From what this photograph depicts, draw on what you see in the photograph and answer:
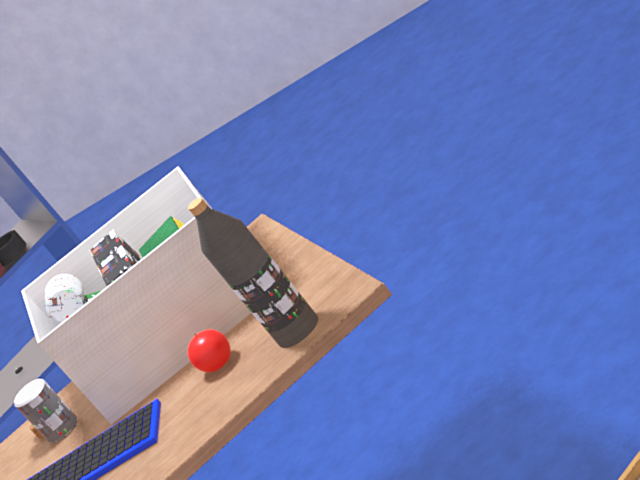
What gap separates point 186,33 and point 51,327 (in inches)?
128.57

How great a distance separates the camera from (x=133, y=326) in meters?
3.219

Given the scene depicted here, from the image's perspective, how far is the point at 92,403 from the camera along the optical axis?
3243mm

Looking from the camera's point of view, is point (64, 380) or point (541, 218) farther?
point (64, 380)

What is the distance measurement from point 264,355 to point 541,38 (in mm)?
2697

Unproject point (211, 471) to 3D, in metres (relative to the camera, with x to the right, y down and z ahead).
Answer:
(-0.291, 0.621, 4.630)

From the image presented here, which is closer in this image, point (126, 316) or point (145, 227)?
point (126, 316)

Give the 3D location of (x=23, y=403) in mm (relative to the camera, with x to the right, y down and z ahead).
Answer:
(-568, 313, 3307)

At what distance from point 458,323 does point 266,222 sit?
1.022 metres

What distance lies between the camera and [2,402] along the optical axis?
5036 mm

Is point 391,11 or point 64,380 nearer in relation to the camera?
point 64,380

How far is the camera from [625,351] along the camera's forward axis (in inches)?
153.19

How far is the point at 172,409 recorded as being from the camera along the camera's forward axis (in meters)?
3.157

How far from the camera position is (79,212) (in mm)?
6982

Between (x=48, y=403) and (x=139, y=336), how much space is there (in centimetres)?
24.5

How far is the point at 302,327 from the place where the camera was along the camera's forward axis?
120.03 inches

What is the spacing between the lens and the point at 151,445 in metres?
3.093
